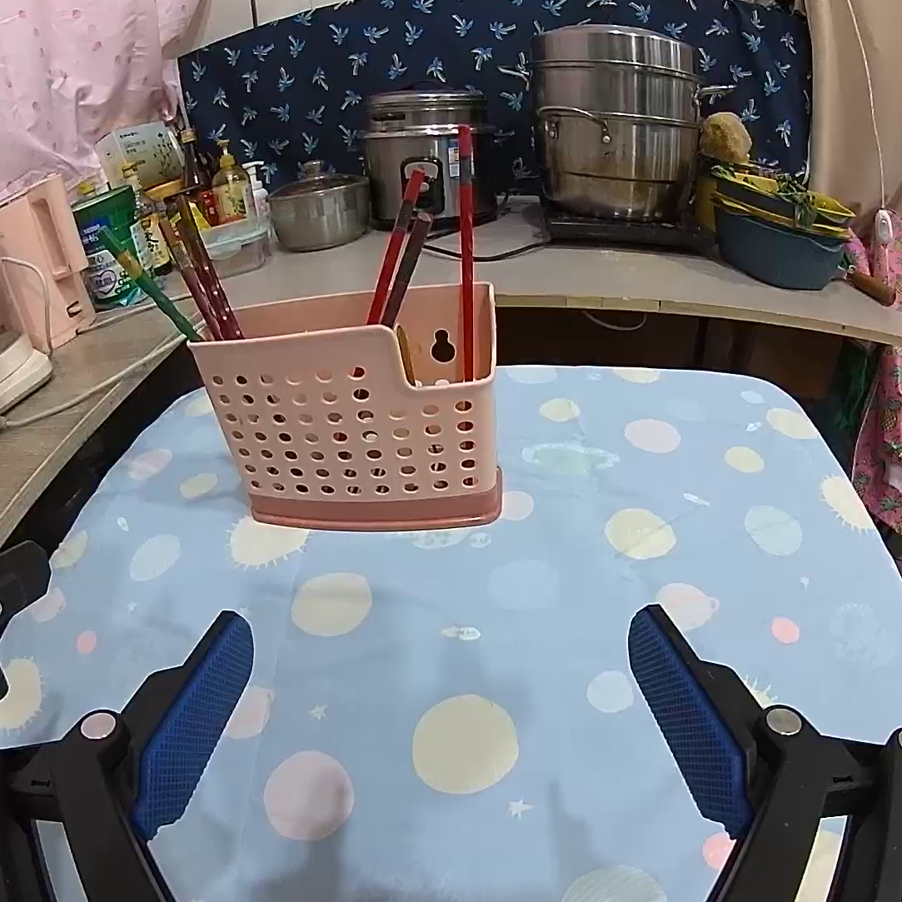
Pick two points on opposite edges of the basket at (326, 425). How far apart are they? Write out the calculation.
Real size ≈ 15.8 cm
Edges: (339, 295), (355, 530)
Size in pixels = sqrt((355 - 339)^2 + (530 - 295)^2) = 236 px
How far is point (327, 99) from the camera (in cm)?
90.0
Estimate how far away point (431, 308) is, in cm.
31.2
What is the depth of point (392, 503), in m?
0.34
